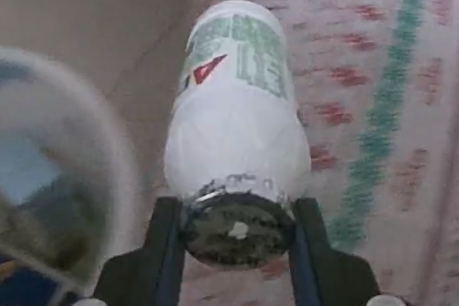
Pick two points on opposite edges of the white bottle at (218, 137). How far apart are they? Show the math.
True size ~ 3.4 cm
Edge pixels: (165, 149), (299, 121)
Size in the image = sqrt((299 - 165)**2 + (149 - 121)**2) = 137 px
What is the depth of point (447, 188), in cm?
23.5
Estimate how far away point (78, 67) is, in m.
0.639
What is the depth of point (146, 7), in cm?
72.1
